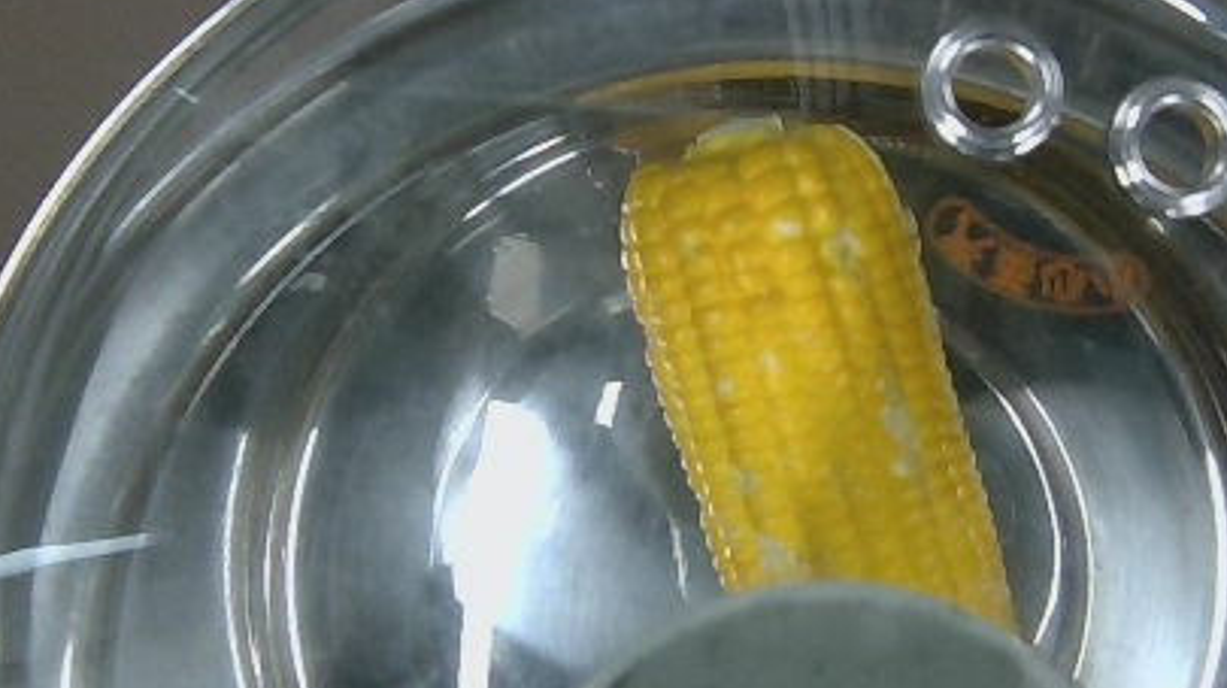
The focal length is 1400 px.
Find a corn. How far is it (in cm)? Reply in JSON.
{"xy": [780, 289], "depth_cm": 22.6}
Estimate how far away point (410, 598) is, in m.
0.273
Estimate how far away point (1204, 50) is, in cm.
19.3
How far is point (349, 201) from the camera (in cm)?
20.5
